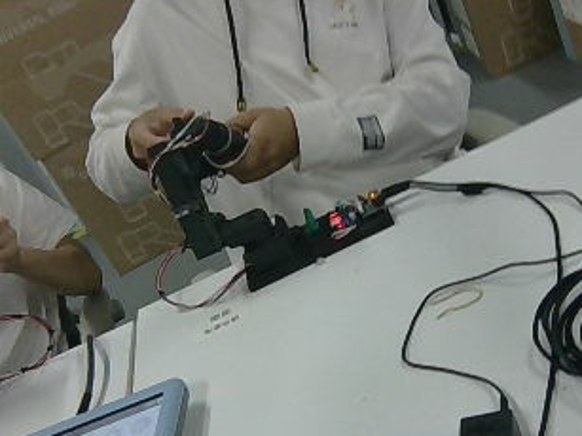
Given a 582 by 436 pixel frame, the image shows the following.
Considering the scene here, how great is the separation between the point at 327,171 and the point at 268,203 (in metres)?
0.105

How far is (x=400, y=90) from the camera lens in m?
1.348

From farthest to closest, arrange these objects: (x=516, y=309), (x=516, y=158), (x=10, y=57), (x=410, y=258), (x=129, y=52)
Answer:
(x=10, y=57), (x=129, y=52), (x=516, y=158), (x=410, y=258), (x=516, y=309)

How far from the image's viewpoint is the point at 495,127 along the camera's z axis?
1383 mm

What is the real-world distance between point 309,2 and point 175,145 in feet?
1.417

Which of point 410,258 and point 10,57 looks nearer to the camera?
point 410,258

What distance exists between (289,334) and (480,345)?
0.787 ft

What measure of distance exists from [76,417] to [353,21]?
76.0cm

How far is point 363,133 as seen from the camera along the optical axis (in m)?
1.294

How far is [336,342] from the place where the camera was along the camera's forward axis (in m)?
0.921

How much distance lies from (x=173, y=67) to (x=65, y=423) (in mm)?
661

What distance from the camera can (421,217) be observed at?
1.048 metres

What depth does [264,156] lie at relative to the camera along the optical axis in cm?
122.9

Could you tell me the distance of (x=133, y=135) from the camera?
1.320 m

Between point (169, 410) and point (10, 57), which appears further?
point (10, 57)

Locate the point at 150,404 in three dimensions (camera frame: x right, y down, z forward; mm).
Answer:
(-145, 194, 922)

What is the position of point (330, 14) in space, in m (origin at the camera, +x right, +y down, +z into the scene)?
(0.063, -0.318, 1.399)

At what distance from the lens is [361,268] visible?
1018 mm

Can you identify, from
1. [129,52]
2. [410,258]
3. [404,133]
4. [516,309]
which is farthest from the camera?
[129,52]

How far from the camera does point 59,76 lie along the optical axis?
275.6 cm

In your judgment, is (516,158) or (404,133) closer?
(516,158)

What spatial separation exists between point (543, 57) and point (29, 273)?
2.116 m

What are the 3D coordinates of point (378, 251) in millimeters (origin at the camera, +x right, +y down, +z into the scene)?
(102, 39, 1032)
